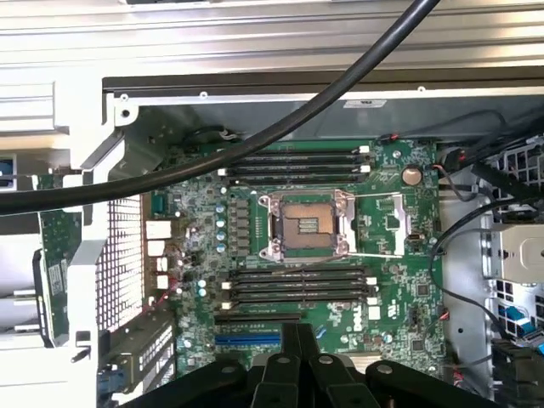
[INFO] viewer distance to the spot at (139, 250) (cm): 31.8
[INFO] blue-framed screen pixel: No blue-framed screen in this image
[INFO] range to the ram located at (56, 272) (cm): 30.2
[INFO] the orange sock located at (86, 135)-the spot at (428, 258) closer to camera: No orange sock visible
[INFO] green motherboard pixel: (387, 212)
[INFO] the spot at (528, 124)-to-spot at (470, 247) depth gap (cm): 7.3
